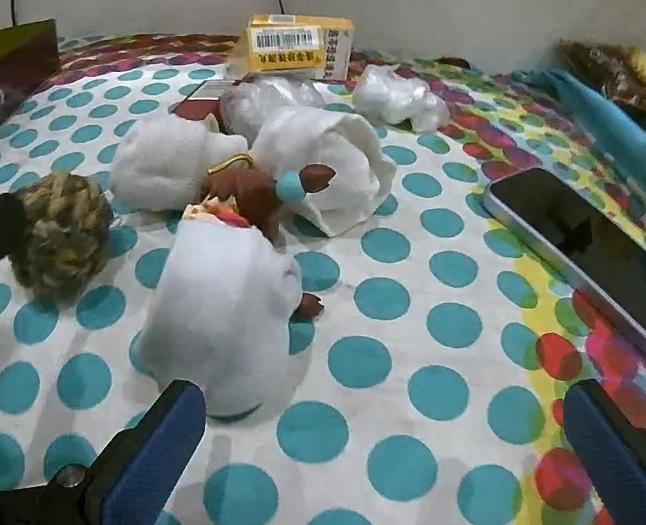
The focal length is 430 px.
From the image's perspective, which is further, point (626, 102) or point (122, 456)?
point (626, 102)

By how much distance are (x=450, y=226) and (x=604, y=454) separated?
0.17 metres

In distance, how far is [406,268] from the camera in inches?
7.90

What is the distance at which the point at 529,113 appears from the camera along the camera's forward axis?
1.172ft

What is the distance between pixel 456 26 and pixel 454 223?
0.976ft

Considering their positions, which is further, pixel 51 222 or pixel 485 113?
pixel 485 113

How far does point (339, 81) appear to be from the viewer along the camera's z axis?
34.8 centimetres

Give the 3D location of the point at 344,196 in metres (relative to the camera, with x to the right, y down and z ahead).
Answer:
(0.009, -0.030, 0.194)

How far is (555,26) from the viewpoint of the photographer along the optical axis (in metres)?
0.37

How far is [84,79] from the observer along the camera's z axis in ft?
1.09

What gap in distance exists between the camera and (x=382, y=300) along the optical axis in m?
0.19

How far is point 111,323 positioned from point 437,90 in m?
0.33

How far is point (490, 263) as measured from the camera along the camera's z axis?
0.675ft

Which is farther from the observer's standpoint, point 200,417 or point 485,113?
point 485,113

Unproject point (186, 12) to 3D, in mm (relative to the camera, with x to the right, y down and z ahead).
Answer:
(-167, -283, 411)

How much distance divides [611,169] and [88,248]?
0.38 metres

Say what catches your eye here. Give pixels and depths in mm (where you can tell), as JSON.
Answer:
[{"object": "white sock", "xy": [220, 321], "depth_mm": 115}, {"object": "phone", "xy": [595, 252], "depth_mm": 205}, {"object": "rope ball", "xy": [64, 229]}]

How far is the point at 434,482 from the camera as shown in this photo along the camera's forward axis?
0.13 m
